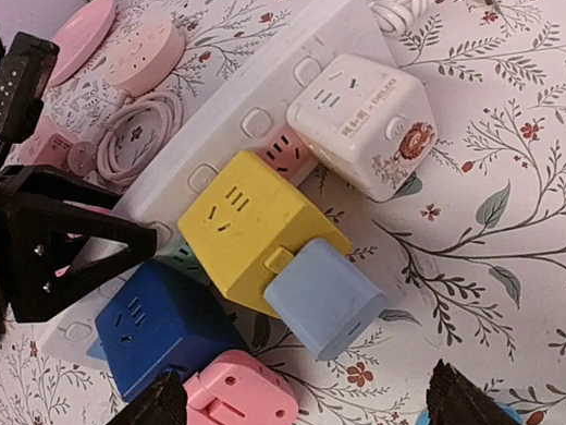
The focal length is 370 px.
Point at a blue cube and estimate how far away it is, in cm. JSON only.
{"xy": [154, 328], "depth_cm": 16.4}
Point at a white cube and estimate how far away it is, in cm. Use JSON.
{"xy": [360, 121], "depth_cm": 16.9}
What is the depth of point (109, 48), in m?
0.463
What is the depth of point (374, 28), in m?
0.206
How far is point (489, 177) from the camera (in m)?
0.205
